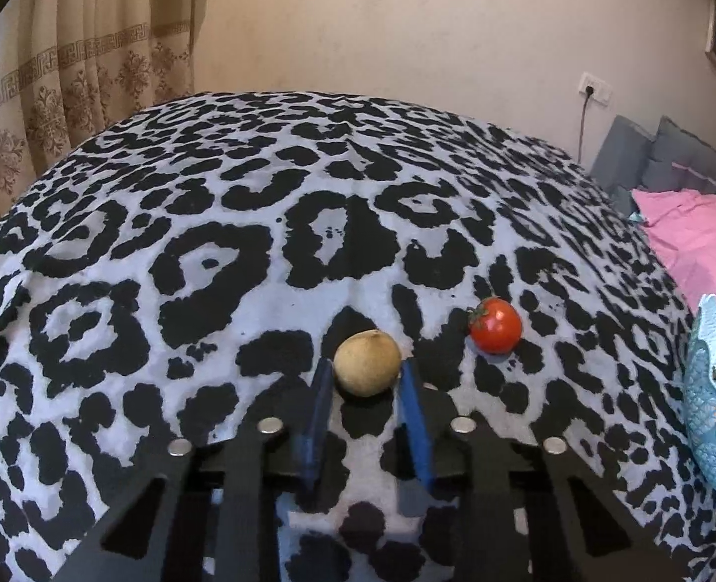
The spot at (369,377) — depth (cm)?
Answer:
11.3 centimetres
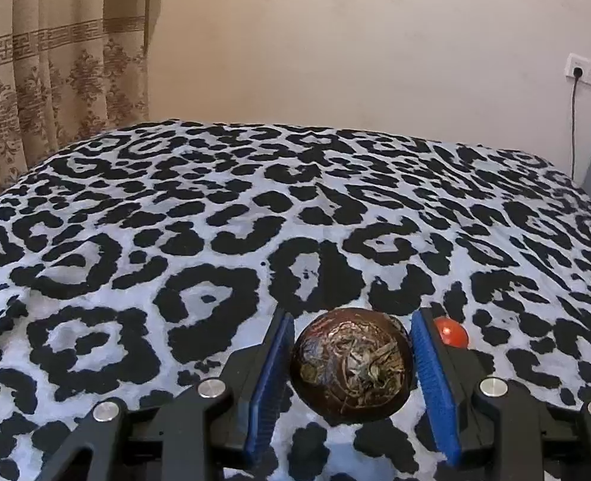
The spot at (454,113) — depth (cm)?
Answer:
107.5 centimetres
